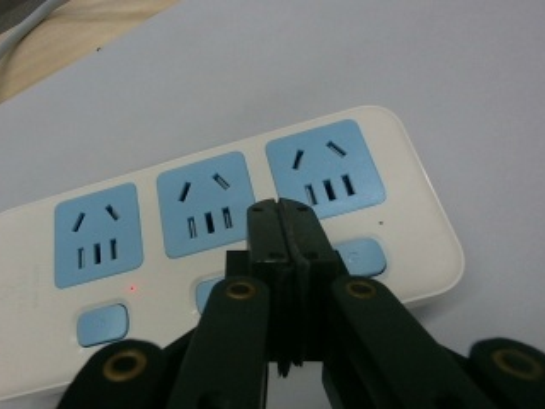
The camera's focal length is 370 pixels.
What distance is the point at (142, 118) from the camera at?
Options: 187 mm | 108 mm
187 mm
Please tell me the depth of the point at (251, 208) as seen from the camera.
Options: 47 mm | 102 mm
102 mm
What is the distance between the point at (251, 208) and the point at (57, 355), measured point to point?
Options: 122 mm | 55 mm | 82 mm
82 mm
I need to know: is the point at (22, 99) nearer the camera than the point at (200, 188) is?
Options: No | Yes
No
